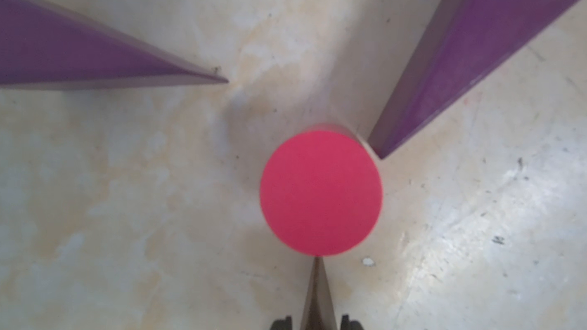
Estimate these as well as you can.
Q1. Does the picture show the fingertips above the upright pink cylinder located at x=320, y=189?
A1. no

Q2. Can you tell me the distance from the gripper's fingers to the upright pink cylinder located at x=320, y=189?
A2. 6 centimetres

